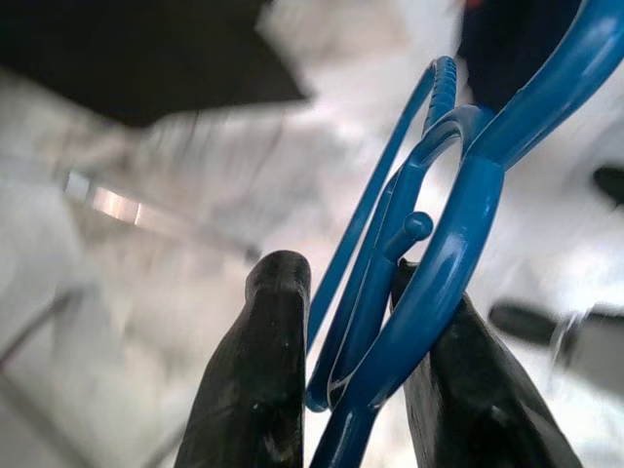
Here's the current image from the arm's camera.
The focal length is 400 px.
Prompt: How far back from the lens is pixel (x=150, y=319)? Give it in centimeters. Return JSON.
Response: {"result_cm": 99.0}

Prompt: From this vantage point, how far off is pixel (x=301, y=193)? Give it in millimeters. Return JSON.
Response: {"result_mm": 895}

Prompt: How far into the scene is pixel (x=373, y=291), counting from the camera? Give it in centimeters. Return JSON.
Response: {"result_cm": 9.3}

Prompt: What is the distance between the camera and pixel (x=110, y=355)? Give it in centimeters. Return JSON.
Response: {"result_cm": 102.0}

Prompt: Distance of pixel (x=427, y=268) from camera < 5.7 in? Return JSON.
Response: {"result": true}

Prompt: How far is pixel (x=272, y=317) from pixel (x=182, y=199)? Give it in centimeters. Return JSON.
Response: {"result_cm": 97.9}

